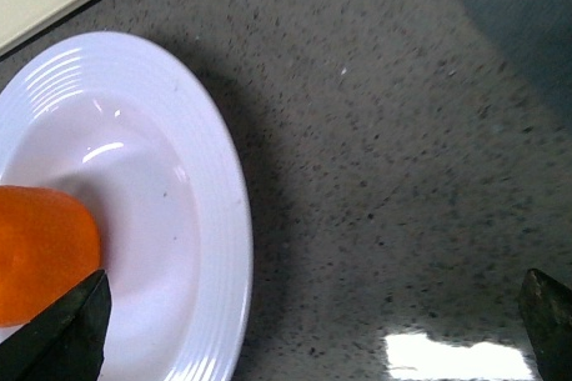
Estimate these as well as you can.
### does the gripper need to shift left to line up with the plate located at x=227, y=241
Yes.

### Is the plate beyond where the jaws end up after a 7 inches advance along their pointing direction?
No.

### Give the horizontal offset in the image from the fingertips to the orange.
Something like 4.7 inches to the left.

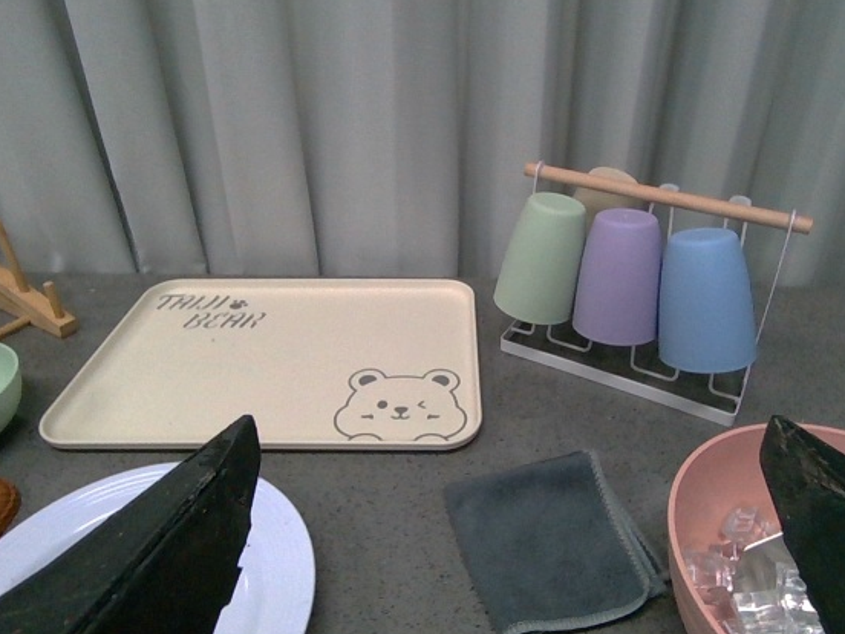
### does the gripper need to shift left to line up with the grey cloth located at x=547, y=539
No.

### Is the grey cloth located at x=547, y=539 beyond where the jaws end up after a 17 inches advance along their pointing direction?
No.

